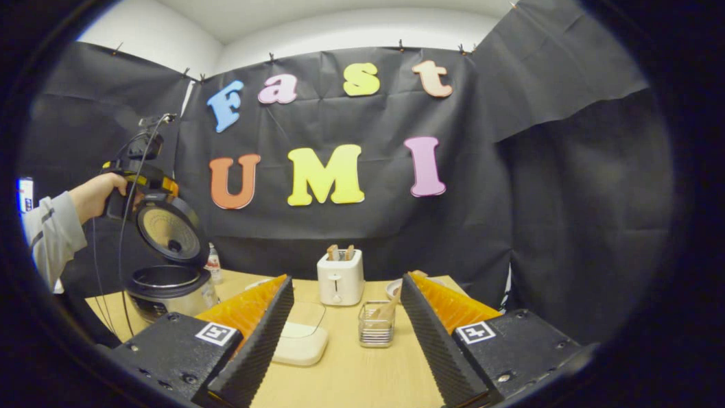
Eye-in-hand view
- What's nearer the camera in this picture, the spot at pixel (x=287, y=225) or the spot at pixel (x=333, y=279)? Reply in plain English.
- Looking at the spot at pixel (x=287, y=225) and the spot at pixel (x=333, y=279), what sits nearer the lens is the spot at pixel (x=333, y=279).
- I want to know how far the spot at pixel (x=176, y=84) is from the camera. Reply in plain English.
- The scene depth at the spot at pixel (x=176, y=84) is 32.7 inches.
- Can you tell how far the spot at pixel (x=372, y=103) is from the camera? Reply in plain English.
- The estimated depth of the spot at pixel (x=372, y=103) from the camera is 40.7 inches.
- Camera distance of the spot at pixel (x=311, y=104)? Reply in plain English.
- The spot at pixel (x=311, y=104) lies at roughly 40.7 inches from the camera.
